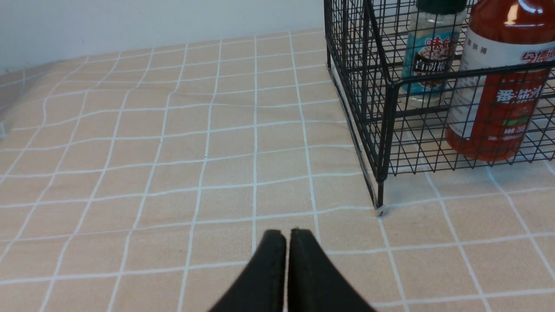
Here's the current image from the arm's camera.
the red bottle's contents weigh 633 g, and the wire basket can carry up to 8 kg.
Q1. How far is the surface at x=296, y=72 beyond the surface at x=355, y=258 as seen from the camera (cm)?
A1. 19.7 cm

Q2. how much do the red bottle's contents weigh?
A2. 633 g

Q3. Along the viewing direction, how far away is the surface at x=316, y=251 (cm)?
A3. 9.9 cm

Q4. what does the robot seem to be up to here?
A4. not clear, maybe handling bottles in a basket

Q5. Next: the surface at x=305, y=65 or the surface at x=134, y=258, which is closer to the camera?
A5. The surface at x=134, y=258

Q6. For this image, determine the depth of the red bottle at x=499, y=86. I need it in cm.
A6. 22.7 cm

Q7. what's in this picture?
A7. a beige tiled surface with pale lines, a black wire basket holding a red bottle and a clear bottle with a greenish label at the upper right, and a dark gripper tip at the bottom.

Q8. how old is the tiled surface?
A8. can't tell from the photo

